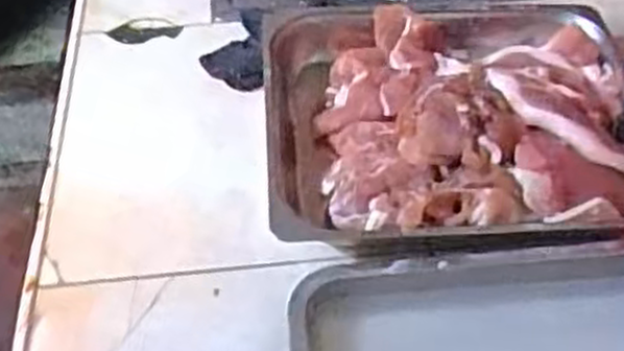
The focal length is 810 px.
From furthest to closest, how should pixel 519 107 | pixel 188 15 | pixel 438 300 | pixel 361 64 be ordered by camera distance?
pixel 188 15 > pixel 361 64 > pixel 519 107 > pixel 438 300

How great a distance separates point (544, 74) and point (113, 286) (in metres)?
0.393

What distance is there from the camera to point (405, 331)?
1.873ft

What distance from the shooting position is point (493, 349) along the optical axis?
0.568 m

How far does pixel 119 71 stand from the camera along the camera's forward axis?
0.799m

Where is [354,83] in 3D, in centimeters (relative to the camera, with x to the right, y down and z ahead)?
(3.7, -8.1, 70.5)

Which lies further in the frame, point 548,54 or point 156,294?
point 548,54

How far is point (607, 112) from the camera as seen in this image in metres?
0.705

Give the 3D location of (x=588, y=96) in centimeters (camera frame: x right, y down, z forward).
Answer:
(23.5, -6.8, 68.6)

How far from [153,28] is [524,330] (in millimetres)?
472

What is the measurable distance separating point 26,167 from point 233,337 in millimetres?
1334

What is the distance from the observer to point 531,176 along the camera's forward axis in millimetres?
602

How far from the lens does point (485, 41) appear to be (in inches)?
30.20

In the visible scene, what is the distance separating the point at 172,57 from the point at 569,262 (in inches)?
16.51

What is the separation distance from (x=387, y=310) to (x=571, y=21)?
0.350 metres

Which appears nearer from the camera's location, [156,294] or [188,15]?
[156,294]

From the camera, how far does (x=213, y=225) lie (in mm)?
663

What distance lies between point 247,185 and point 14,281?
1149 mm

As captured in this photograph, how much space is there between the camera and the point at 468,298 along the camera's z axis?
58.9cm

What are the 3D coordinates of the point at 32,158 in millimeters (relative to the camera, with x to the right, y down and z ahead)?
(-604, -40, 1771)

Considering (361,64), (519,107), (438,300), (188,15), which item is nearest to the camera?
(438,300)

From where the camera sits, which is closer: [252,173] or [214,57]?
[252,173]

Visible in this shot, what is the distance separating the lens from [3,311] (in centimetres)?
167.6
